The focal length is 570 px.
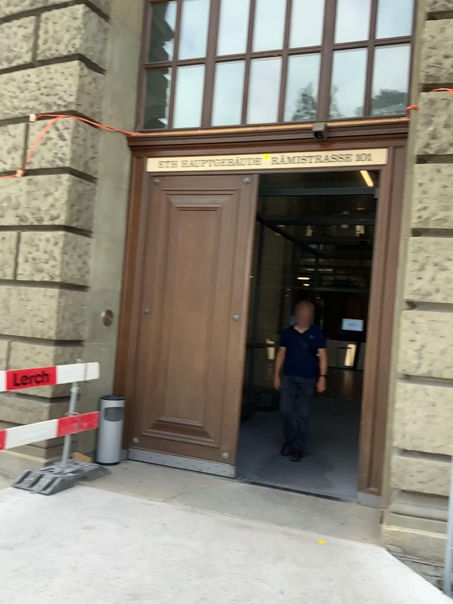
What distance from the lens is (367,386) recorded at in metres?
4.78

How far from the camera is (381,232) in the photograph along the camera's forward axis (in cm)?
496

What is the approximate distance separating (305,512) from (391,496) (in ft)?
2.33

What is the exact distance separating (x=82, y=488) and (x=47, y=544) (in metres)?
1.04

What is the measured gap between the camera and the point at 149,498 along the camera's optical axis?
443cm

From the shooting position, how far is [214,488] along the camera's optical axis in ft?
15.5

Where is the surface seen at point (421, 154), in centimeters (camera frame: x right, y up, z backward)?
(136, 102, -399)

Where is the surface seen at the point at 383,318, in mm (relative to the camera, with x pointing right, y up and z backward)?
(1292, -138, -4686)

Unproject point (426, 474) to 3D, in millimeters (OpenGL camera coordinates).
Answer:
(1360, -1173, -3842)

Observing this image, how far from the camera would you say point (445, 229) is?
3.92m

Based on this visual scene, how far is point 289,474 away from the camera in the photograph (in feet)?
16.2

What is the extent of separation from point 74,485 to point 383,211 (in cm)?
347

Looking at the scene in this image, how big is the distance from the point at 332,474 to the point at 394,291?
1735 mm

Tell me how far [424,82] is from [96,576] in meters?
3.82

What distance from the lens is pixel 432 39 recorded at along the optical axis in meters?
4.00

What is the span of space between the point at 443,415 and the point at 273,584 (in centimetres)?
157

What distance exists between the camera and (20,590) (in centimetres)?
300

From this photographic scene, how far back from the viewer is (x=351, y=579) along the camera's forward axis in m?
3.32
